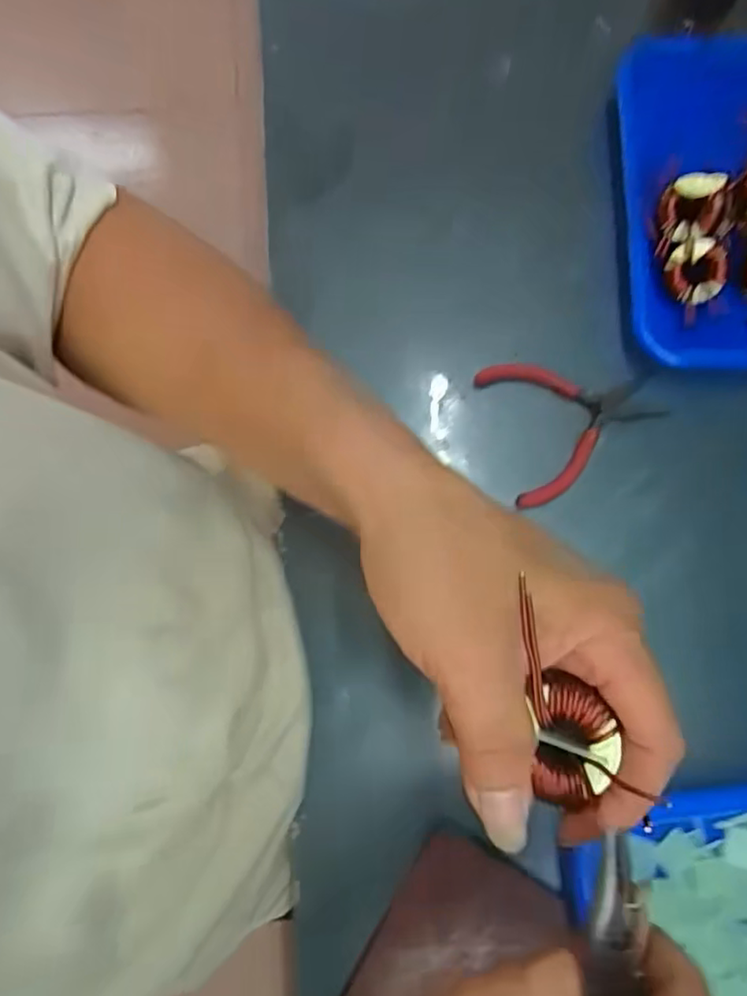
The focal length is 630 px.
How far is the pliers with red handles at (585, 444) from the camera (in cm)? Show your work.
Endpoints: (472, 382), (644, 382)
Physical size ≈ 11.2 cm
Size in the image = 644 − 472 = 172 px
Depth = focal length × physical size ÷ size in the image = 630 × 11.2 ÷ 172 = 41.0 cm
